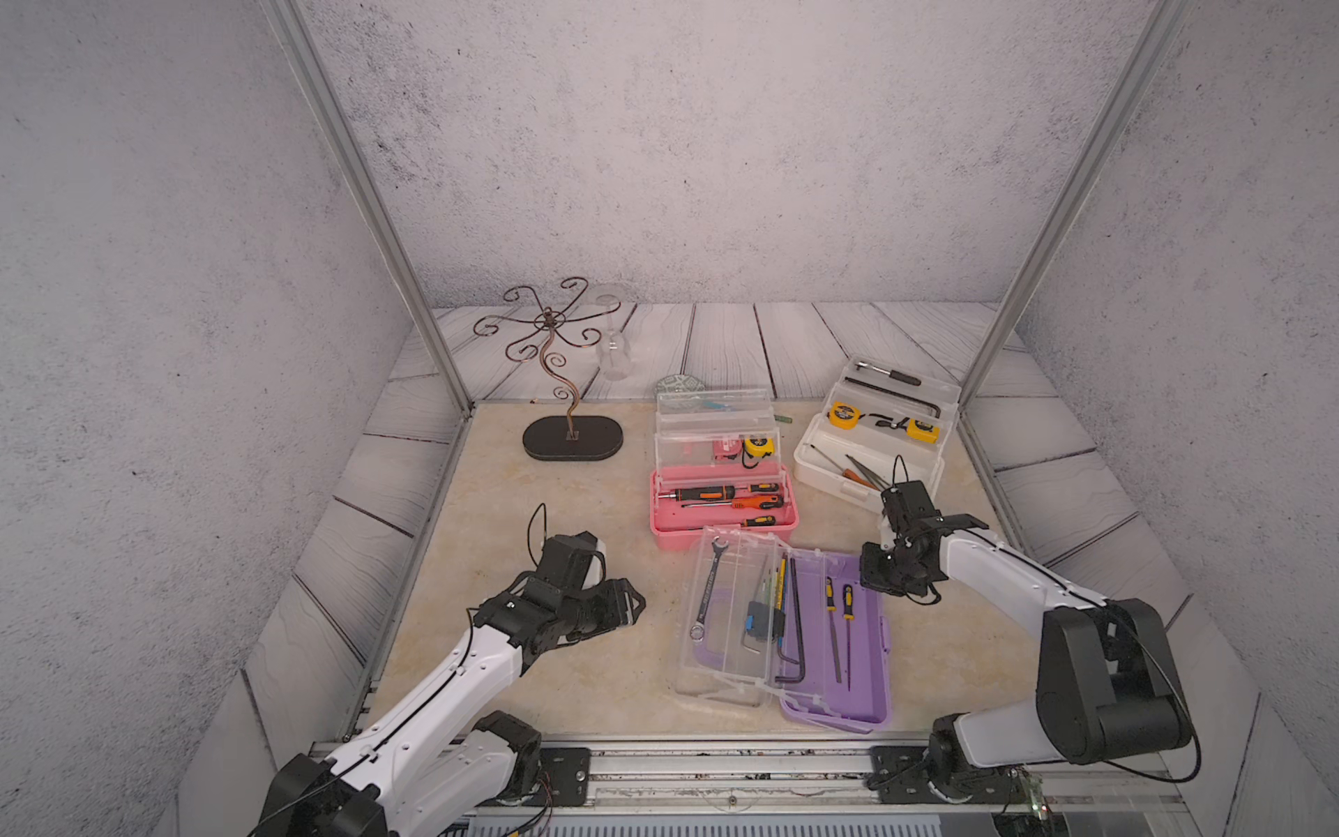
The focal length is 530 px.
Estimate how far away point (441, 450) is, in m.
1.194
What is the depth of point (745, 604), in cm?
82.0
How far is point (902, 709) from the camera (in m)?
0.810
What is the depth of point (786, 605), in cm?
83.3
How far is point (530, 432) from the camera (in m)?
1.158
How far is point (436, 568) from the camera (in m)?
0.968
